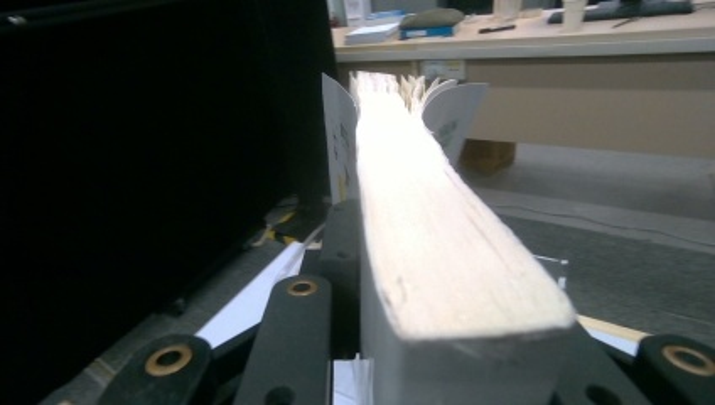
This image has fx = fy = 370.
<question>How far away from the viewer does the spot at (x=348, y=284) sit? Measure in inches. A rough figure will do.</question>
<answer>4 inches</answer>
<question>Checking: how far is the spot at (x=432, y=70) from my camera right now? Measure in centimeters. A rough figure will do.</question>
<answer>154 centimeters</answer>
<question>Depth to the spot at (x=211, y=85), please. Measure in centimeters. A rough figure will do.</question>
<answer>131 centimeters</answer>
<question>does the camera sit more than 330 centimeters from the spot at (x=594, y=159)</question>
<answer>nope</answer>
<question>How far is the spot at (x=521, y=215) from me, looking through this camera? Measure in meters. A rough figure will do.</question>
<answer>1.66 meters</answer>
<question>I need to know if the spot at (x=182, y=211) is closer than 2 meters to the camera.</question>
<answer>yep</answer>
